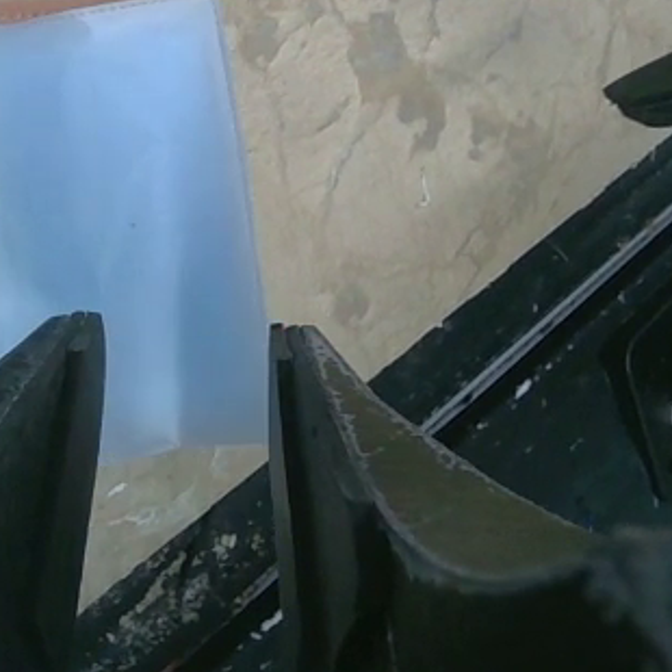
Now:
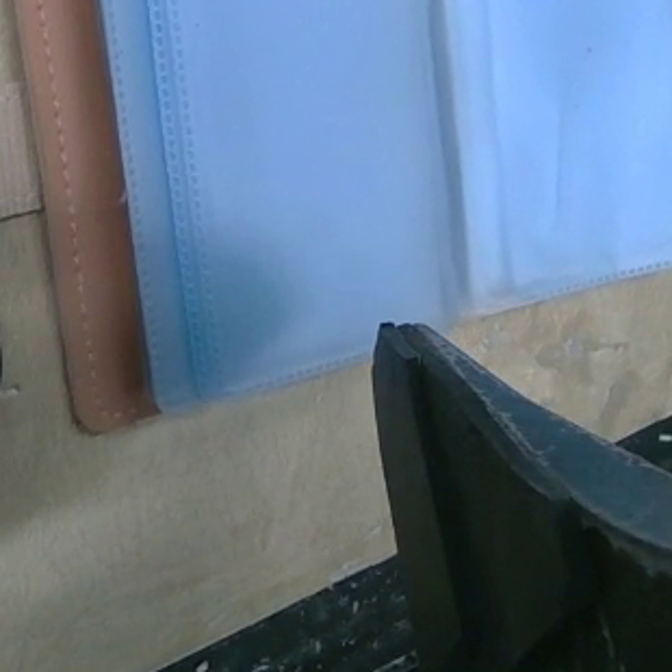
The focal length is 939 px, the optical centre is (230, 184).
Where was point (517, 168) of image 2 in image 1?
[34, 275]
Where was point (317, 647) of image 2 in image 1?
out of view
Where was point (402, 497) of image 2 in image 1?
on the gripper
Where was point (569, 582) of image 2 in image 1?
on the gripper
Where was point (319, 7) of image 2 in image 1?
out of view
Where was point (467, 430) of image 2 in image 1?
on the gripper
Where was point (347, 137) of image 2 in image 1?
out of view
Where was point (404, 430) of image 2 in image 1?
on the gripper
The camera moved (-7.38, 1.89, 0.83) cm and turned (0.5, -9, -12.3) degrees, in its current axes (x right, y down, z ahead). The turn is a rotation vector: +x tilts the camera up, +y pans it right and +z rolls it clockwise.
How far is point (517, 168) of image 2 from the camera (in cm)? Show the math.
In image 1: (34, 275)
Lens distortion: small
Without the rotation = (34, 275) rotated by (-0.5, 9, 12.3) degrees = (168, 254)
Parallax in x = 168 − 517 = -349 px
Pixels from centre = 168 − 230 = -62 px
Depth = (focal length × move right − pixels from centre × move ahead) / parallax = (939 × (-7.38) − (-62) × 0.83) / (-349) = (-6929.82 − (-51.46)) / (-349) = -6878.36 / (-349) = 19.7 cm
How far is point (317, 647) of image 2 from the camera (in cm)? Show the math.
In image 1: out of view, so can't triangulate
Depth by eye ≈ 19.8 cm
